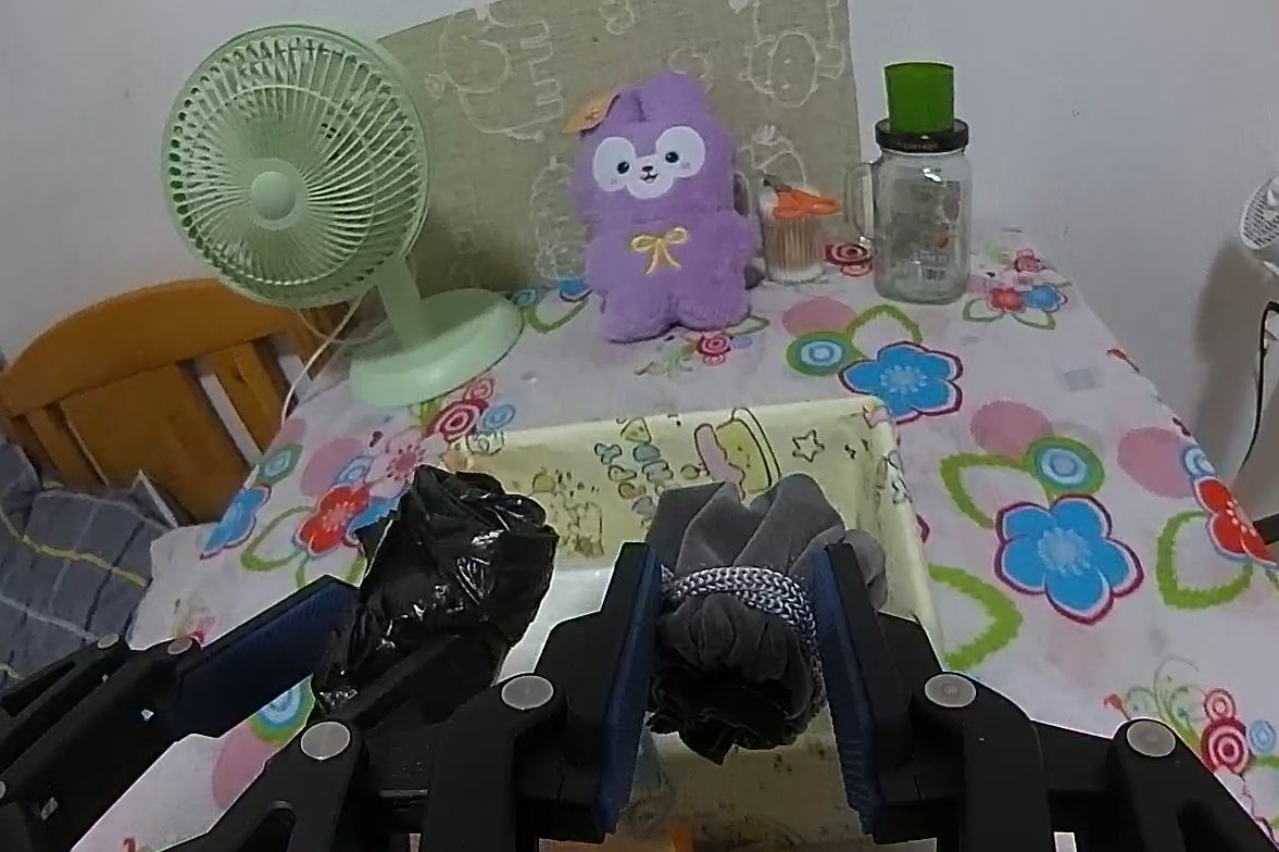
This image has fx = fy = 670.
(1) To crop the purple plush toy out of this picture while leaving the green desk fan in, which edge, right or left, should the crop come from?
Solution: Right.
(2) If the camera pans steadily, which direction, right or left, makes the green desk fan drop out of view soonest?
Solution: Right.
